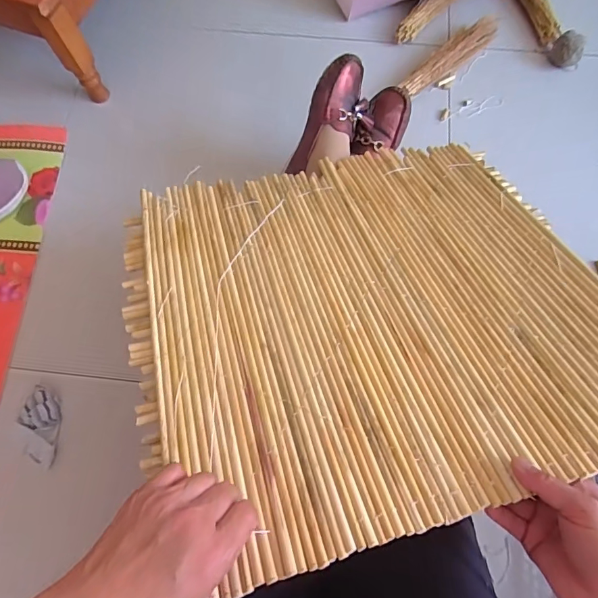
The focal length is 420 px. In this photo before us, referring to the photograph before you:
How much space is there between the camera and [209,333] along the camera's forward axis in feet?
1.471

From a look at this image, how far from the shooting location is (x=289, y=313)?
0.457 m

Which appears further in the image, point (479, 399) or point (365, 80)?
point (365, 80)

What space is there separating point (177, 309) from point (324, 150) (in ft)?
1.106

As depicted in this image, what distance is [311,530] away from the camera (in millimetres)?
327

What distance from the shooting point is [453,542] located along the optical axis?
0.393 meters

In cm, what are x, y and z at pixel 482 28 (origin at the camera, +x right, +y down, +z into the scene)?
(38.6, -56.9, 88.5)

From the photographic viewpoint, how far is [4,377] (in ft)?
2.363

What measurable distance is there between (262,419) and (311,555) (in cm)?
11.7

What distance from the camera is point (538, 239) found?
48.5 cm

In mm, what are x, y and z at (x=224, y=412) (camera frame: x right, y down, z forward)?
(-70, 107, 394)

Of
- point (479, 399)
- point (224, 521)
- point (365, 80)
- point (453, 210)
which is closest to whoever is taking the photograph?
point (224, 521)

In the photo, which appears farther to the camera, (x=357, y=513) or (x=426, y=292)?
(x=426, y=292)

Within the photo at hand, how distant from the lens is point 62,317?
82.4cm

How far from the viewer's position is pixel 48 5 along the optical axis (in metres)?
0.697

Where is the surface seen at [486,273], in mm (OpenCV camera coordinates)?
(210, -29, 468)

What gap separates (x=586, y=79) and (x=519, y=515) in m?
0.927

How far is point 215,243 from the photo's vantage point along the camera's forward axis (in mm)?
530

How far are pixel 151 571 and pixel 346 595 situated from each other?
0.228 meters

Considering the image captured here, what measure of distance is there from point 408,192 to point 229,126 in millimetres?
602

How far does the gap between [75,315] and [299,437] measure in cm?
65.9

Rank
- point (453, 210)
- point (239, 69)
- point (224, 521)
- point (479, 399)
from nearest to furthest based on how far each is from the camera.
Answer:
point (224, 521), point (479, 399), point (453, 210), point (239, 69)

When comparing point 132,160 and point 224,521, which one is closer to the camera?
point 224,521
